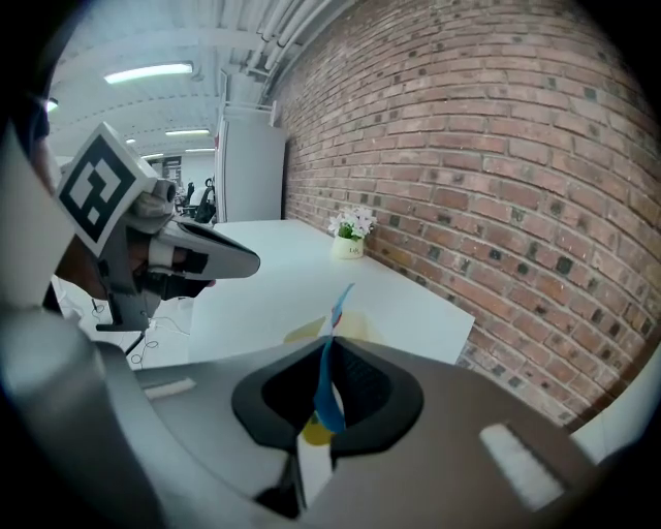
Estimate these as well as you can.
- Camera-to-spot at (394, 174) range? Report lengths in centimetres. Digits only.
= 50.2
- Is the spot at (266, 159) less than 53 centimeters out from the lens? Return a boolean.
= false
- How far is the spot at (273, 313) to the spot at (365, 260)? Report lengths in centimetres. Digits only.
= 39.9
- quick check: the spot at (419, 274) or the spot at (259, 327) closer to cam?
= spot at (259, 327)
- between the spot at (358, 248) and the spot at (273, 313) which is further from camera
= spot at (358, 248)
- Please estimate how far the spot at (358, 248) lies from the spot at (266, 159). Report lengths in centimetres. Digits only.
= 113.3
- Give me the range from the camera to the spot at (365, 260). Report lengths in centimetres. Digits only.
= 59.2
